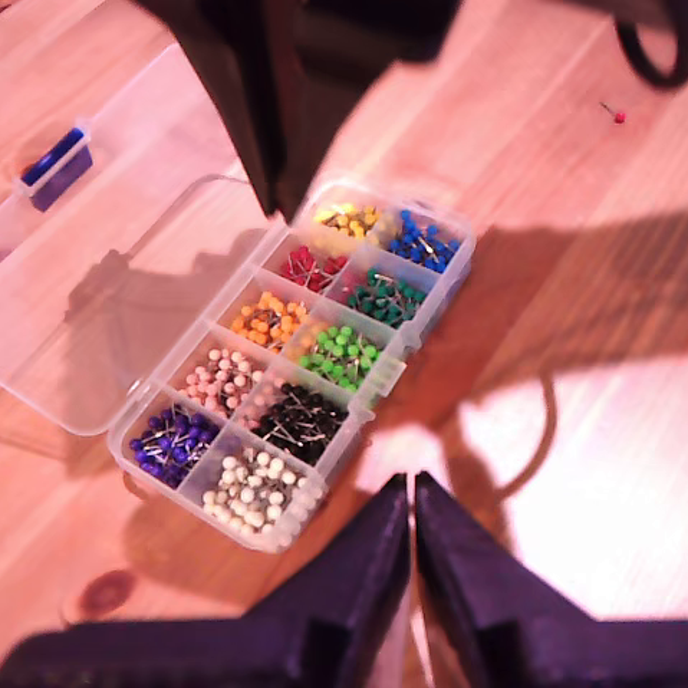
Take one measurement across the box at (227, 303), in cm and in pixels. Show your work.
Real size ≈ 12.4 cm
Edge pixels: (36, 183), (377, 398)
Size in pixels = √((377 - 36)² + (398 - 183)²) = 403 px
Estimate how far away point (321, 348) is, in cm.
21.6
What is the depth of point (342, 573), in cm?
9.0
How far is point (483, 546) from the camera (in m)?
0.098
